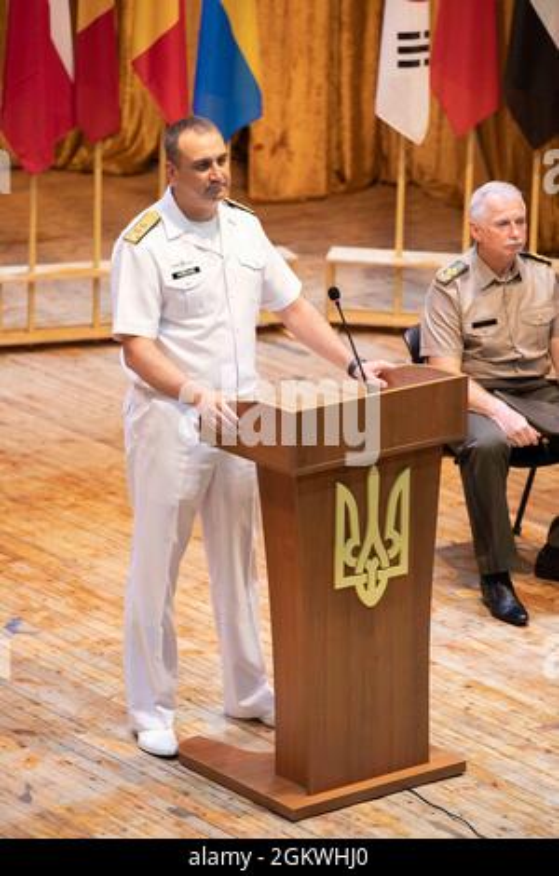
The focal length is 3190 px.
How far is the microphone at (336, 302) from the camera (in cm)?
666.7
